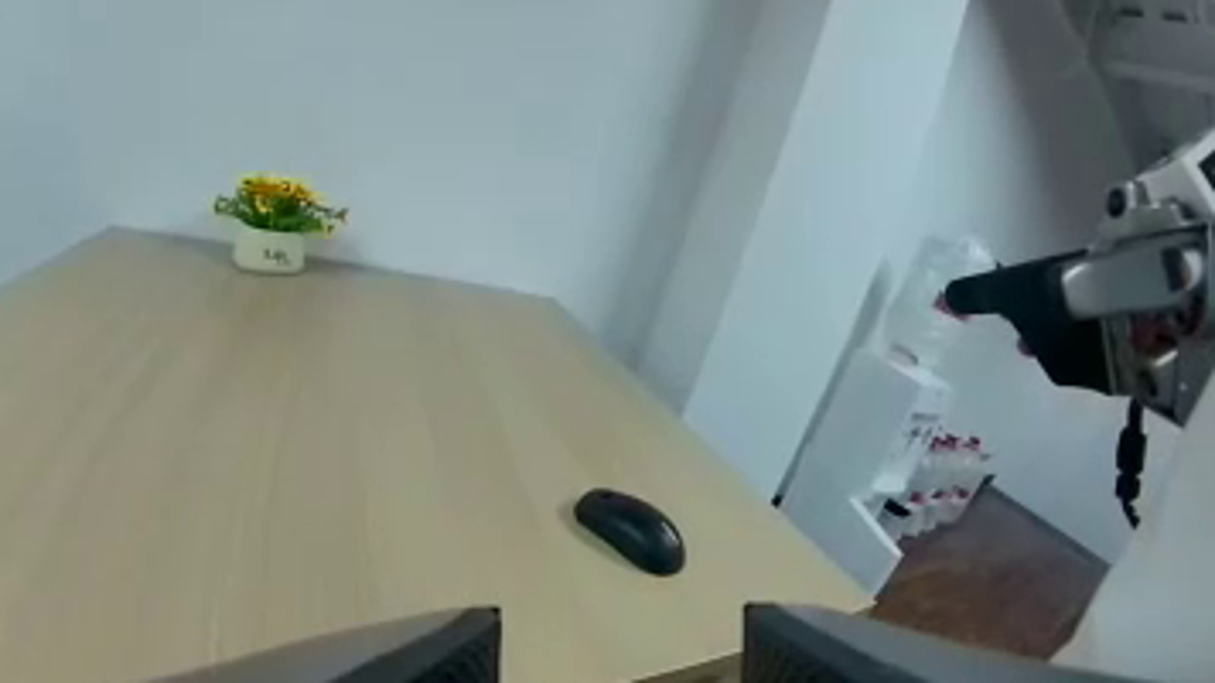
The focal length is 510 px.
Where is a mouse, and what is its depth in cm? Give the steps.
Position in the image: (633, 534)
Edges: (584, 494), (684, 565)
Apparent size = sqrt((684 - 584)^2 + (565 - 494)^2) = 123 px
True size ≈ 11.3 cm
Distance from the camera = focal length * true size / apparent size = 510 * 11.3 / 123 = 46.9 cm
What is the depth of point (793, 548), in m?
0.553
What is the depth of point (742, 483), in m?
0.669
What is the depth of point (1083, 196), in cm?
271.3
